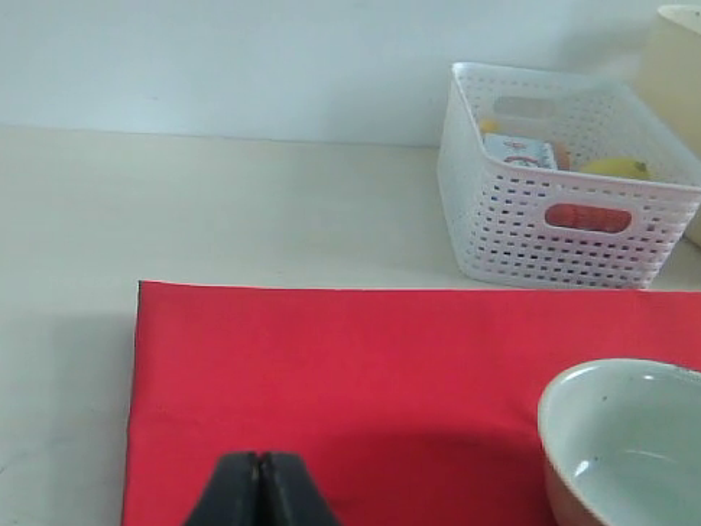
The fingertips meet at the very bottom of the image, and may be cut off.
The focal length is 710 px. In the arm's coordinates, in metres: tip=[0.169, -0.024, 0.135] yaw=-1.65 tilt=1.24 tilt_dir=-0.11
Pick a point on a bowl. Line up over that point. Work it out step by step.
Bowl: pixel (643, 479)
Spot straight below the gripper: below the image
Offset right in the image ≈ 0.195 m
Offset up in the image ≈ 0.142 m
Image right, in the arm's axes = (cos(yaw), sin(yaw)) = (cos(-1.65), sin(-1.65)) = (-0.079, -0.997)
Image up, in the arm's axes = (-sin(yaw), cos(yaw)) = (0.997, -0.079)
Move = offset right × image right + offset up × image up = 0.195 × (-0.079, -0.997) + 0.142 × (0.997, -0.079) = (0.126, -0.206) m
Goal = tip + move = (0.169, -0.024) + (0.126, -0.206) = (0.295, -0.230) m
Length of the move = √(0.126² + (-0.206)²) = 0.241 m
Lined up already (within 0.02 m)? 0.241 ≥ 0.02, so no
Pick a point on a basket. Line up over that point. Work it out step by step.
Basket: pixel (549, 217)
Spot straight below the gripper: below the image
Offset right in the image ≈ 0.196 m
Offset up in the image ≈ 0.320 m
Image right, in the arm's axes = (cos(yaw), sin(yaw)) = (cos(-1.65), sin(-1.65)) = (-0.079, -0.997)
Image up, in the arm's axes = (-sin(yaw), cos(yaw)) = (0.997, -0.079)
Move = offset right × image right + offset up × image up = 0.196 × (-0.079, -0.997) + 0.320 × (0.997, -0.079) = (0.304, -0.221) m
Goal = tip + move = (0.169, -0.024) + (0.304, -0.221) = (0.473, -0.245) m
Length of the move = √(0.304² + (-0.221)²) = 0.376 m
Lined up already (within 0.02 m)? 0.376 ≥ 0.02, so no
